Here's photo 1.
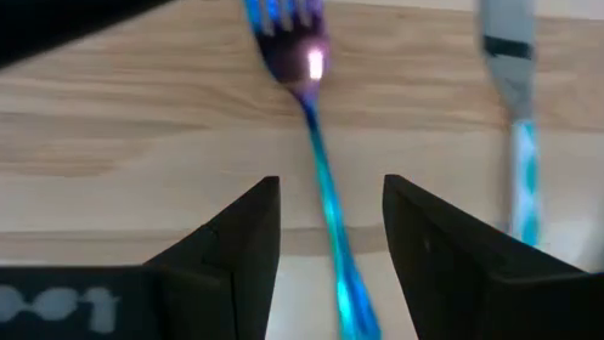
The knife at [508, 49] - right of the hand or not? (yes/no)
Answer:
yes
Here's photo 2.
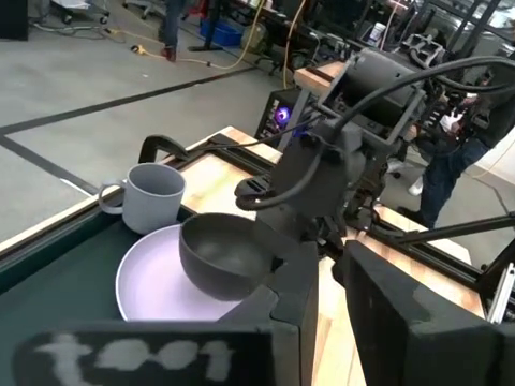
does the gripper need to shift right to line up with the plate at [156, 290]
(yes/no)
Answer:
no
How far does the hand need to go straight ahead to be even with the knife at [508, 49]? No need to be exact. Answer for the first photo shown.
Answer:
6 cm
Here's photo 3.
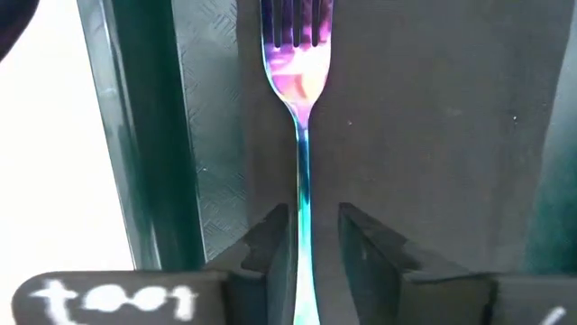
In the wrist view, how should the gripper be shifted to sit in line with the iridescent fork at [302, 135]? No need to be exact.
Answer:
left: 1 cm; up: 3 cm
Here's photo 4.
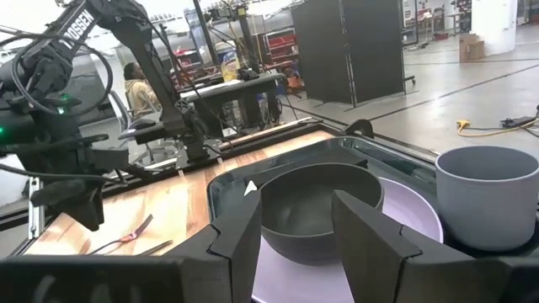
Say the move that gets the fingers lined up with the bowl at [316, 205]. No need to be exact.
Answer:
right: 5 cm; down: 14 cm
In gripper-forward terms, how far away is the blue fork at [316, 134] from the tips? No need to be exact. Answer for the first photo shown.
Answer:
5 cm
